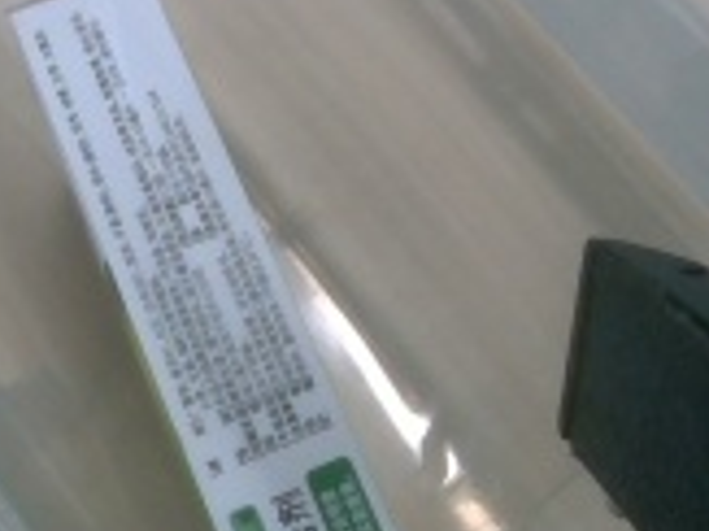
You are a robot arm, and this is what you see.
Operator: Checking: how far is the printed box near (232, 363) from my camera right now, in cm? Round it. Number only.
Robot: 16
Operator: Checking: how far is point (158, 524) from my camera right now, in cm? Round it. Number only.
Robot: 24
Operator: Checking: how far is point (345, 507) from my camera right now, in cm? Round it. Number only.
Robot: 16
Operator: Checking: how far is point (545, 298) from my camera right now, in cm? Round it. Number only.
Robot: 28
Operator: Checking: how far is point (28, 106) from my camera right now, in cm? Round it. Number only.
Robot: 26
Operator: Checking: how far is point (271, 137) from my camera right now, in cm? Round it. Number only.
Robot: 27
